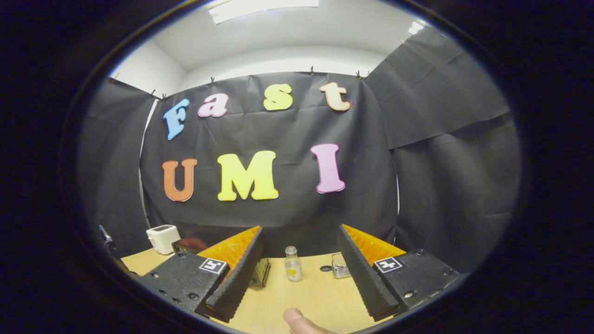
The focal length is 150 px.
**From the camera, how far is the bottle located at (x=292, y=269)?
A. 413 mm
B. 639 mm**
A.

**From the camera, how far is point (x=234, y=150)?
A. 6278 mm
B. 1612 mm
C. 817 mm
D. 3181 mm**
C.

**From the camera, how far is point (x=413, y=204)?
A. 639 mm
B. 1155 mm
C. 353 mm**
A.

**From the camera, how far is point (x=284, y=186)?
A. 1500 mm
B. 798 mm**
B.

